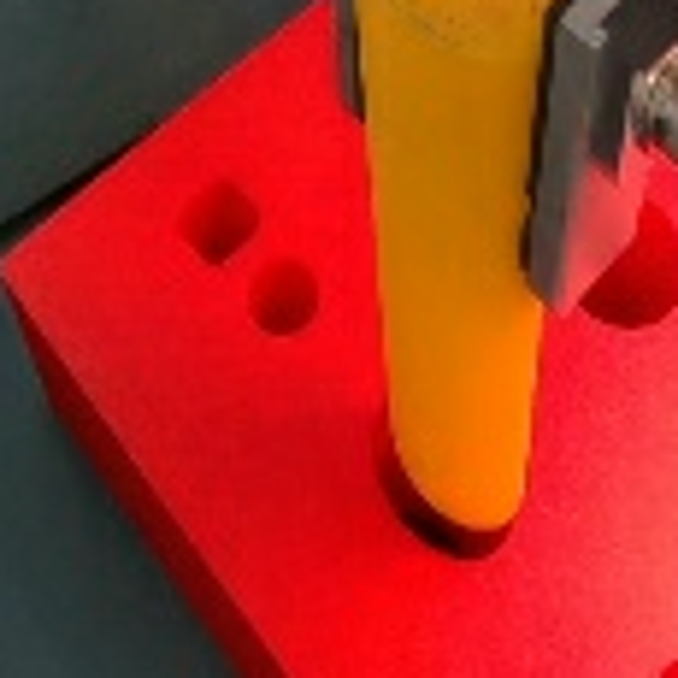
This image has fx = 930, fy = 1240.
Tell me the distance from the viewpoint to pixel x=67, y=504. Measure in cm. 26.4 cm
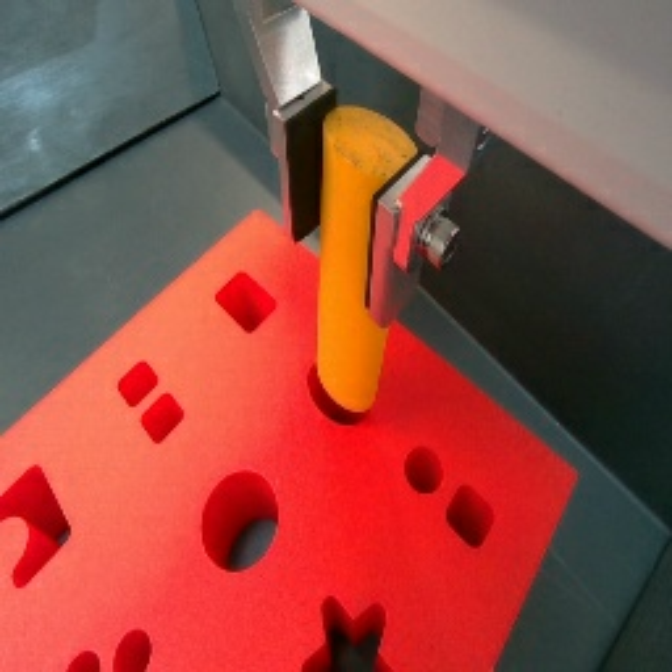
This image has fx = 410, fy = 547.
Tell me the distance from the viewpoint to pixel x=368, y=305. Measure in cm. 14.4 cm
